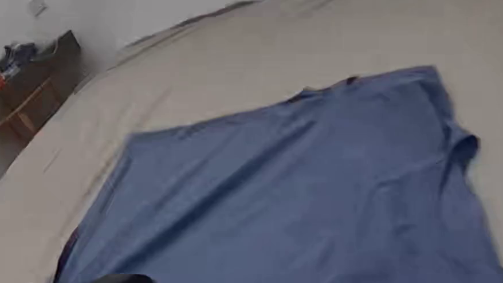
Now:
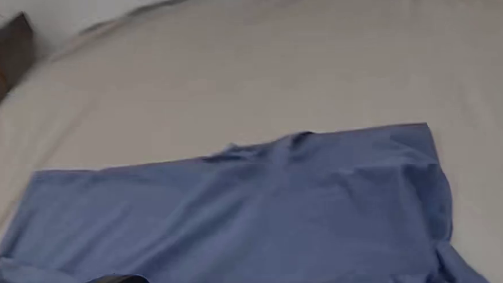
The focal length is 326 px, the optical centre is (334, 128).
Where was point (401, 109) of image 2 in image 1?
[419, 61]
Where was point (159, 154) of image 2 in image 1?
[248, 107]
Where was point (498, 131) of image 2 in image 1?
[485, 67]
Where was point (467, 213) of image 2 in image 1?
[467, 109]
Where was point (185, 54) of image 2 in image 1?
[245, 47]
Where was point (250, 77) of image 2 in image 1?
[307, 55]
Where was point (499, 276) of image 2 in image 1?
[491, 137]
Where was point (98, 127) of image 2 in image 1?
[184, 101]
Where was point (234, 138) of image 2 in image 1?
[305, 90]
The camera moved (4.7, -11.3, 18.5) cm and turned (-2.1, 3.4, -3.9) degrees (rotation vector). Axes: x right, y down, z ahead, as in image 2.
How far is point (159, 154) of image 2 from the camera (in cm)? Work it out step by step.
Same point in image 1: (248, 107)
Lens distortion: too large to triangulate
Estimated depth ≈ 41.9 cm
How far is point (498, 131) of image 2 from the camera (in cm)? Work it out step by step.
Same point in image 1: (485, 67)
Lens distortion: too large to triangulate
Estimated depth ≈ 35.2 cm
